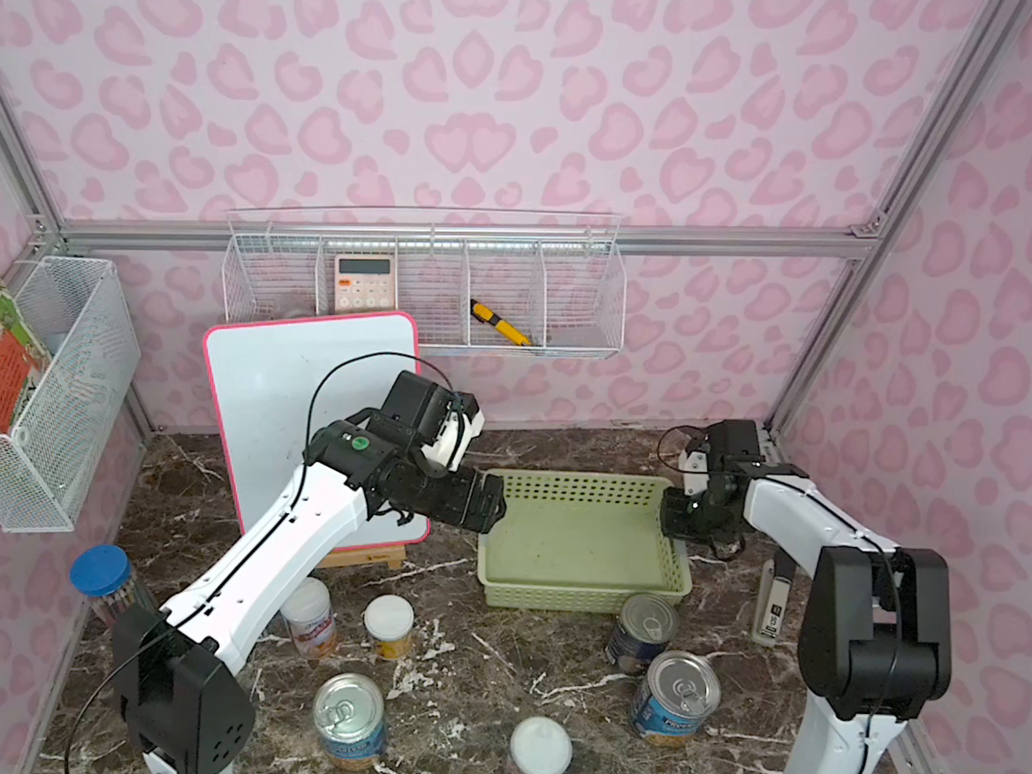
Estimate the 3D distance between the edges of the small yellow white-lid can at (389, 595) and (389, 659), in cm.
8.9
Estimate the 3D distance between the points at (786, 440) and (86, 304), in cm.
120.4
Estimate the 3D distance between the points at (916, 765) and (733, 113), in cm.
89.1
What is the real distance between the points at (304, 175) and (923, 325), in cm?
89.0
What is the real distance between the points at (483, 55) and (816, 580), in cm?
71.1
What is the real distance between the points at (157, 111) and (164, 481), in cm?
57.8
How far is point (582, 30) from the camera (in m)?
0.80
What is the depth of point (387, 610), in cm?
91.4
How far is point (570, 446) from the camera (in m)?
1.21
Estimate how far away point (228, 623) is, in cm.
47.9
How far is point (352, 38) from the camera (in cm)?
80.2
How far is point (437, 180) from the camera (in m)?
0.94
